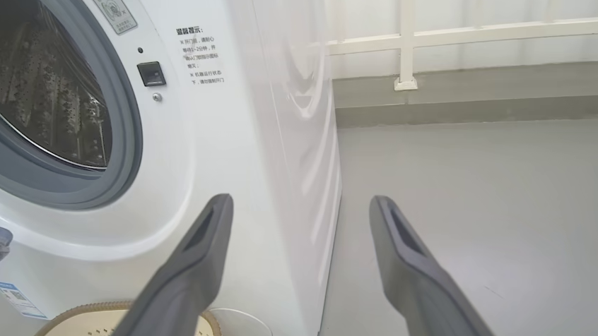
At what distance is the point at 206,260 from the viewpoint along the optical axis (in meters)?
0.08

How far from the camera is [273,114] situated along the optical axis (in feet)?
1.08

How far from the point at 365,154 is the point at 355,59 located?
0.34 meters

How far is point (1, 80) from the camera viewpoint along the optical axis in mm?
487

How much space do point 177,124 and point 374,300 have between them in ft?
1.45

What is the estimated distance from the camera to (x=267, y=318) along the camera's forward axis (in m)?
0.46

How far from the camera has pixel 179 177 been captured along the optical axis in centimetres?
36.3

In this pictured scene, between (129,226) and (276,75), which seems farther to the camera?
(129,226)

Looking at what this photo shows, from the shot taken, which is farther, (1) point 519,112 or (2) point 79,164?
(1) point 519,112

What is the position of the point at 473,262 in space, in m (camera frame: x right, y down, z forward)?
(0.306, 0.167, 0.623)

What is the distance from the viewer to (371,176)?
2.875 ft

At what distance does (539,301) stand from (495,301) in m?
0.07

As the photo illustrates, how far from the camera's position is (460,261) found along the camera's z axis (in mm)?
632

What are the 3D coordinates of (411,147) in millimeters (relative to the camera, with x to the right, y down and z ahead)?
(307, -57, 959)

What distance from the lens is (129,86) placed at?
314mm

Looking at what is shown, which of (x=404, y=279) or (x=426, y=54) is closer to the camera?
(x=404, y=279)

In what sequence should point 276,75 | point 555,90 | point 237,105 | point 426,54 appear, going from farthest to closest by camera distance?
point 426,54 > point 555,90 > point 276,75 > point 237,105

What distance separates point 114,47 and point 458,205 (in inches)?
27.78

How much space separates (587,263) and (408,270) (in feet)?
2.28

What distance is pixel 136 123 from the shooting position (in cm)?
34.0

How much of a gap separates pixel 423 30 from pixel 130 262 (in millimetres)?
962

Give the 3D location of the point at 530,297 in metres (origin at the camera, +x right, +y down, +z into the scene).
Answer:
(0.360, 0.202, 0.552)

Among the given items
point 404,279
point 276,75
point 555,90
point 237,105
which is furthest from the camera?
point 555,90
